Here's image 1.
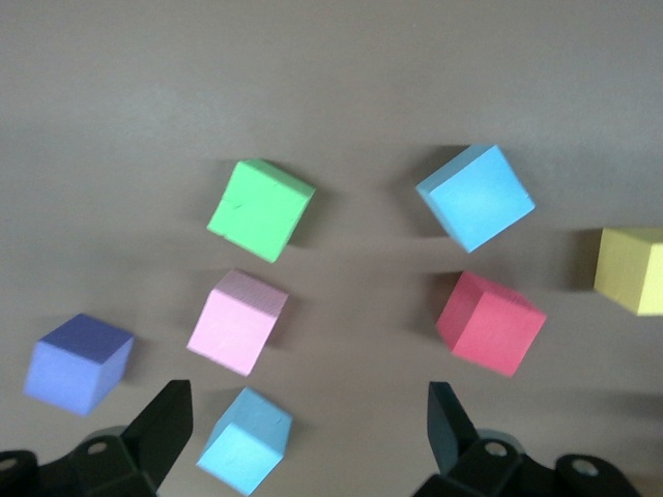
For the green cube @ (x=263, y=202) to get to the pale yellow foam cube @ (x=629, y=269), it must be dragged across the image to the right.
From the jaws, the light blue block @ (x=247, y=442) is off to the left as seen in the photo.
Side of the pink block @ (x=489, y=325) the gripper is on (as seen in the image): left
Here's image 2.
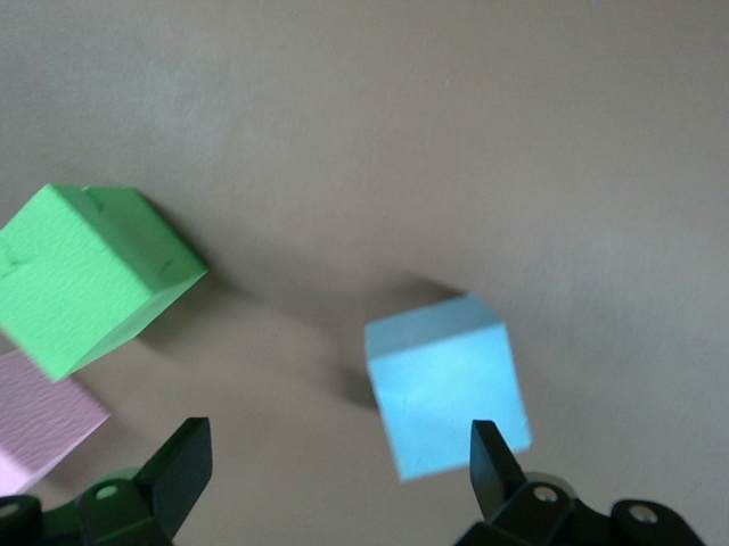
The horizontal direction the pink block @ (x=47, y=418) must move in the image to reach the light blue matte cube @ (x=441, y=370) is right.
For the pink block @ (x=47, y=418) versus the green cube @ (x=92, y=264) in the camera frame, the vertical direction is down.
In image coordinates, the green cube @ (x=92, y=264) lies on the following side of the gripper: left.
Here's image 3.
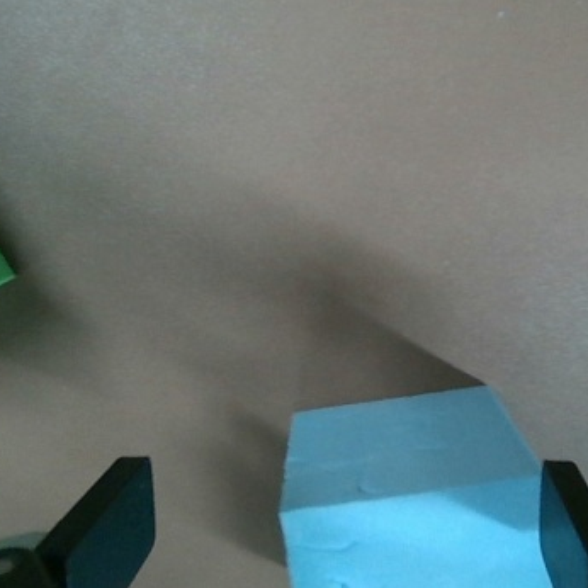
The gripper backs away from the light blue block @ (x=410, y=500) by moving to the left.
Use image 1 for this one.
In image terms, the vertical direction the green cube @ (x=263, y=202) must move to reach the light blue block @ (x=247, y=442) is down.
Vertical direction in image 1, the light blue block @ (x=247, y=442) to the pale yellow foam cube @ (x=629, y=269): up.
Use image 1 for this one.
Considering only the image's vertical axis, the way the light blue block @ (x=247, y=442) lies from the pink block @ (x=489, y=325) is down.
